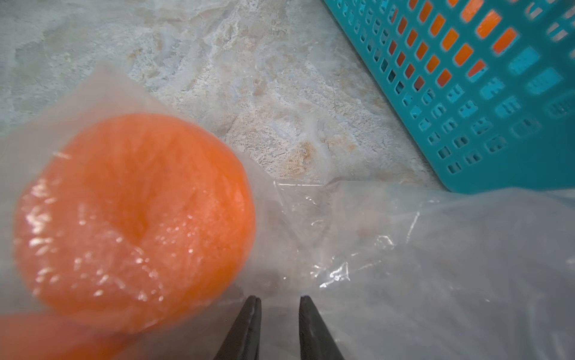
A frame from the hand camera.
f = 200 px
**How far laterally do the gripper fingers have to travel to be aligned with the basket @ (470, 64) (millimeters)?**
right 94mm

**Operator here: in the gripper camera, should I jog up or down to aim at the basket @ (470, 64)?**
up

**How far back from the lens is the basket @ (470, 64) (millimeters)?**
98mm

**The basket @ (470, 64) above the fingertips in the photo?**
yes

